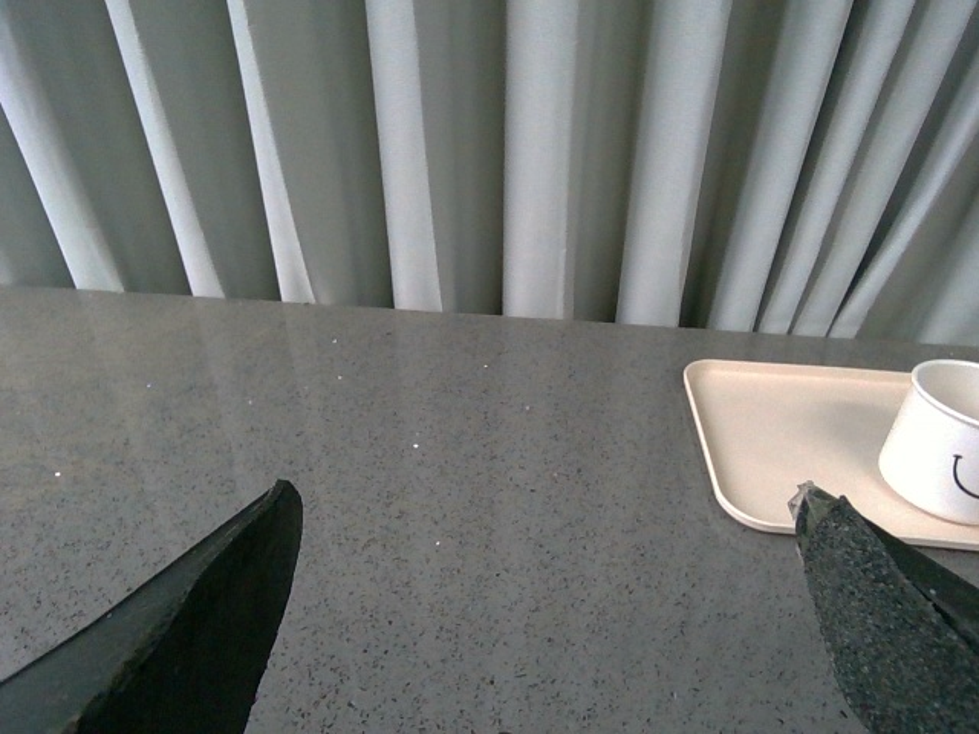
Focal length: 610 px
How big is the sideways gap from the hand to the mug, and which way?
11 inches right
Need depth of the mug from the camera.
16 inches
